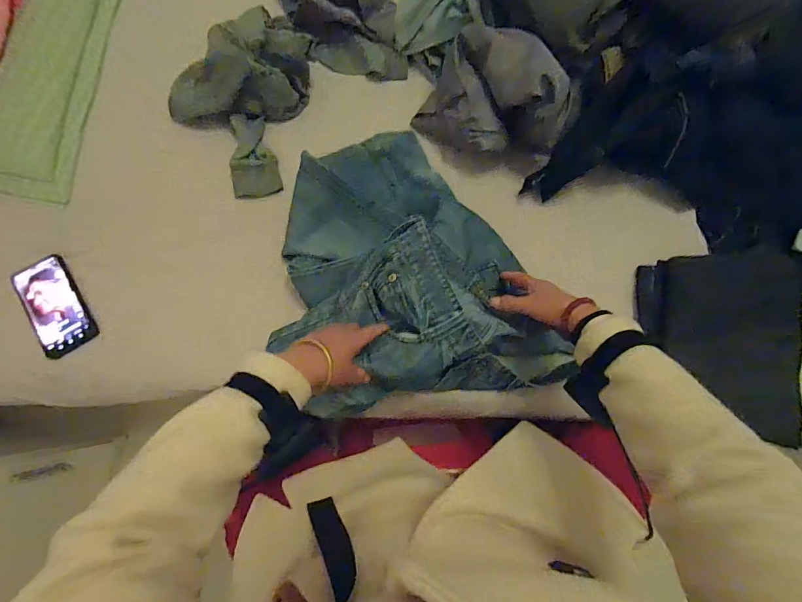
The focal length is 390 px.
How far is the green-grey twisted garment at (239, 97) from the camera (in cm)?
63.5
